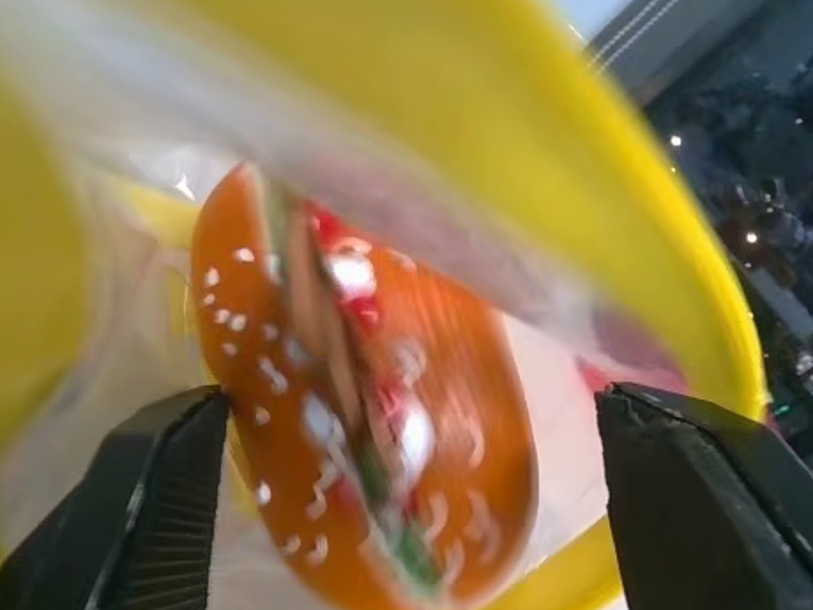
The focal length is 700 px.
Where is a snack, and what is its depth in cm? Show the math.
Pixel: (396, 495)
Edges: (237, 426), (503, 335)
Size in pixels = sqrt((503 - 237)^2 + (426 - 335)^2) = 281 px
Actual size: about 4.1 cm
Depth = focal length * actual size / size in pixels = 700 * 4.1 / 281 = 10.2 cm
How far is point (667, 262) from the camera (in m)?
0.088
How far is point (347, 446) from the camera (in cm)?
9.5
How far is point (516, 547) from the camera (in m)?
0.102
